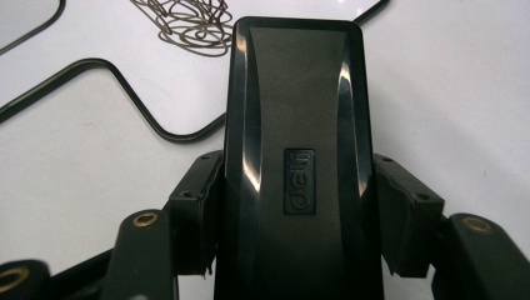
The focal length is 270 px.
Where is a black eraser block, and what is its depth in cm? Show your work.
Position in the image: (299, 155)
Edges: (225, 158), (371, 158)
Apparent span = 371 - 225 = 146 px
Physical span ≈ 4.2 cm
Distance = focal length × physical span / apparent span = 270 × 4.2 / 146 = 7.8 cm
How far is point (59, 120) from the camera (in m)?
0.145
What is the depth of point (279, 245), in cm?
7.2
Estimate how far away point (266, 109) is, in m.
0.081
